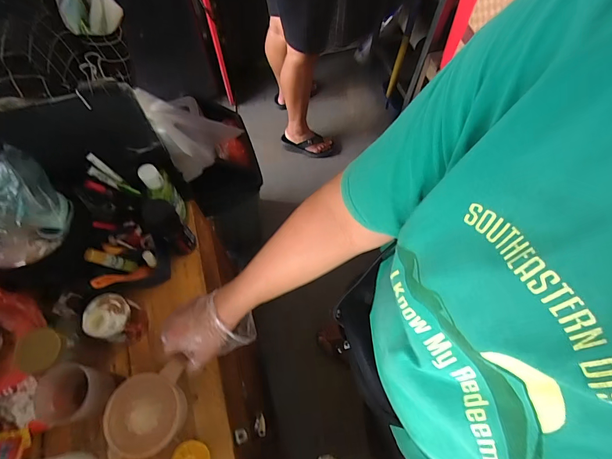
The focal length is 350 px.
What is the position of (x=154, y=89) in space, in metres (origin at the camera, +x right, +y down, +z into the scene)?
(-0.891, -0.824, 2.064)

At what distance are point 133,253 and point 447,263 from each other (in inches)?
22.65

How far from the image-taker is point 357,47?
207.5 cm

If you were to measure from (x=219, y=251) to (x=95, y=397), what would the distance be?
0.564 metres

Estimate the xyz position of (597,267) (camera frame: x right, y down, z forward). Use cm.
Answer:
(15.1, 2.0, 18.1)

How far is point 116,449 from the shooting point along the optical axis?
50.6 centimetres

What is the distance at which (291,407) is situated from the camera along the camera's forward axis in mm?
1350

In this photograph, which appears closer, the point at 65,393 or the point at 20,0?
the point at 65,393

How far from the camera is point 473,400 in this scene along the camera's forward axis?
29.0 cm

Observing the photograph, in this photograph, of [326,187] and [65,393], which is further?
[65,393]

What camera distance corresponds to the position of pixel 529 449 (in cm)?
23.8

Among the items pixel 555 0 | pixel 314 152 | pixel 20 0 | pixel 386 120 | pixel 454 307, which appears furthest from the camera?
pixel 386 120

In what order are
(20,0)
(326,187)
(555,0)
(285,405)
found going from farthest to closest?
(285,405) > (20,0) > (326,187) > (555,0)

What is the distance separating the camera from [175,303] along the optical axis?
26.55 inches

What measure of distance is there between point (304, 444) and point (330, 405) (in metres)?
0.167

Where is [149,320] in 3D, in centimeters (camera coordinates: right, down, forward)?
(-29.2, 17.0, 65.4)

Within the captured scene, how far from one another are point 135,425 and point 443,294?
488 mm

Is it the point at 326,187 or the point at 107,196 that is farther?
the point at 107,196

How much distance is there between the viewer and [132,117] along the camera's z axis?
540 millimetres

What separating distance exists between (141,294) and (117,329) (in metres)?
0.095

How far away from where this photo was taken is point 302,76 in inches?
61.63

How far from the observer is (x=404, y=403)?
399mm

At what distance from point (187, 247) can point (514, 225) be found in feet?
1.919
